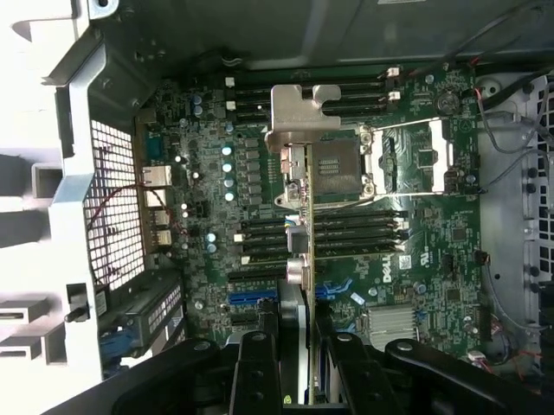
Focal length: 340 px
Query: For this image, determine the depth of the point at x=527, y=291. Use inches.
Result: 13.6 inches
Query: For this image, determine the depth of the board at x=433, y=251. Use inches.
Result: 12.7 inches
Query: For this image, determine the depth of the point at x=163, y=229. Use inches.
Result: 12.0 inches
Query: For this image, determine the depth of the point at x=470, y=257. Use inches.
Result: 12.7 inches
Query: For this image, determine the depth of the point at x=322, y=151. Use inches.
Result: 12.3 inches
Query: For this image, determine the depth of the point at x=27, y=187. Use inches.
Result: 12.8 inches
